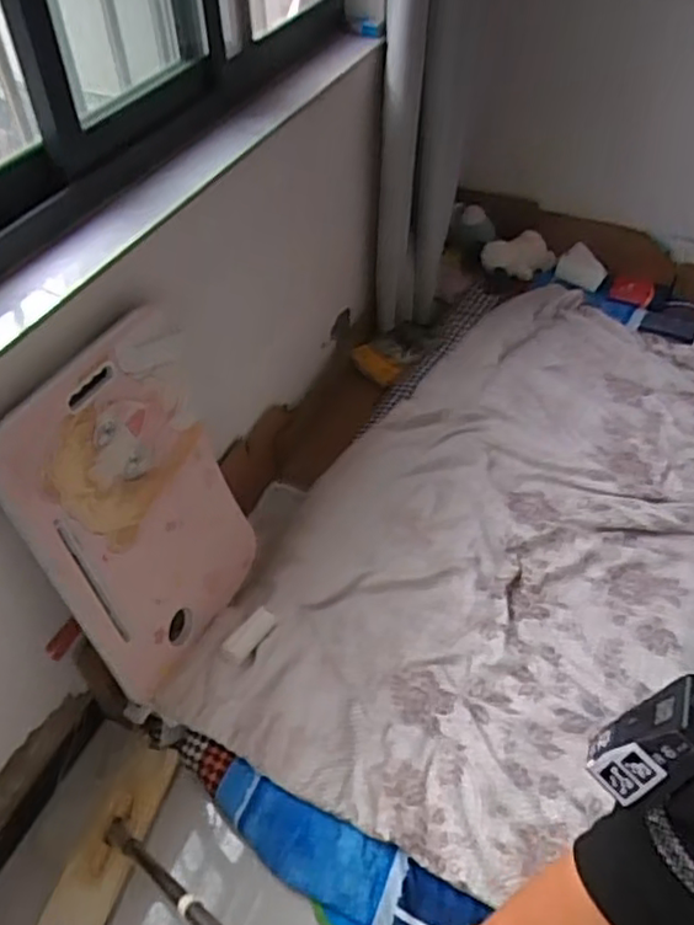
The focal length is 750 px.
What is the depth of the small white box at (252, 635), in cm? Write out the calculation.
Endpoints: (227, 658), (272, 613)
Real span: about 11.6 cm
Apparent span = sqrt((272 - 227)^2 + (658 - 613)^2) = 64 px
Distance from the camera = focal length * real span / apparent span = 750 * 11.6 / 64 = 135.9 cm
